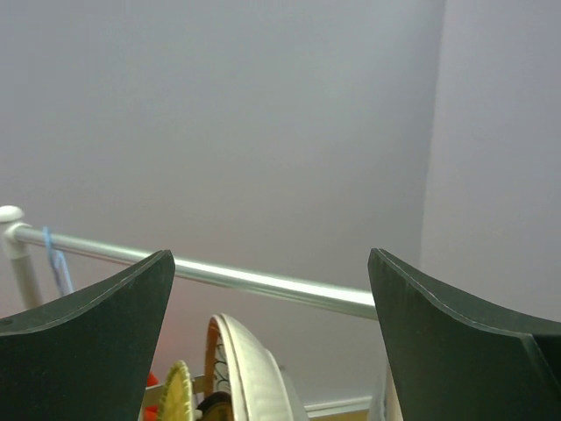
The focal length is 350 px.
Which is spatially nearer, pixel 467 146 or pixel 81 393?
pixel 81 393

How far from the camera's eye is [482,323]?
0.228 ft

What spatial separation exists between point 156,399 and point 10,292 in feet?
1.382

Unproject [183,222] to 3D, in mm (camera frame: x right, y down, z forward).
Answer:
(-180, 18, 623)

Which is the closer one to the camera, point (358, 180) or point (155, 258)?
point (155, 258)

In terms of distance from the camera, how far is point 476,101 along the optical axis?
531mm

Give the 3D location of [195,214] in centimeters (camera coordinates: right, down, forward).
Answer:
(-15.9, 0.4, 62.2)

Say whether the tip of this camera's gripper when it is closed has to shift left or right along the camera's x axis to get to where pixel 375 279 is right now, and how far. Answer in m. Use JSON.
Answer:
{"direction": "right", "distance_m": 0.044}

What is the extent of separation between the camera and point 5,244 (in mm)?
413

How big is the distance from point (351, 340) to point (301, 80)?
1.799ft

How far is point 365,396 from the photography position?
2.669 feet

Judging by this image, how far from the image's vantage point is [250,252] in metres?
0.662

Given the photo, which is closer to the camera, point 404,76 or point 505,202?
point 505,202

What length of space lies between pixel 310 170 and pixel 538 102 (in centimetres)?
34.3

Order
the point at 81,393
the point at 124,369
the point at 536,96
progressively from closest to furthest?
the point at 81,393 < the point at 124,369 < the point at 536,96

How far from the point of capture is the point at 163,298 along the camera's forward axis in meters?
0.137

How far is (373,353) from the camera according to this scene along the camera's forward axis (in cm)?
77.6

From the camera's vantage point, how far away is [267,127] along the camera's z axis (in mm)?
592

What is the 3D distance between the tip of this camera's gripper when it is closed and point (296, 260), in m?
0.540

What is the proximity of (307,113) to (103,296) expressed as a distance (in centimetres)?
54.3

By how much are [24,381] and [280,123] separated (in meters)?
0.561

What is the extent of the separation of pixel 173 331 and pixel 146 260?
2.041 ft

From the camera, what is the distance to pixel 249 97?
0.571m

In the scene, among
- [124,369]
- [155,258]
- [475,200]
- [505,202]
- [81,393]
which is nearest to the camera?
[81,393]

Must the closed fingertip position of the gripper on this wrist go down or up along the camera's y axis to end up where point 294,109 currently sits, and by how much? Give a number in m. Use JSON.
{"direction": "up", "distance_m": 0.196}

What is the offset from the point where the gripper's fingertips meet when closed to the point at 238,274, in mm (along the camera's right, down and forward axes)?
(-31, 32, 138)

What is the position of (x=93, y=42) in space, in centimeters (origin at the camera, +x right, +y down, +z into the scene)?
(-28.5, -25.5, 51.1)
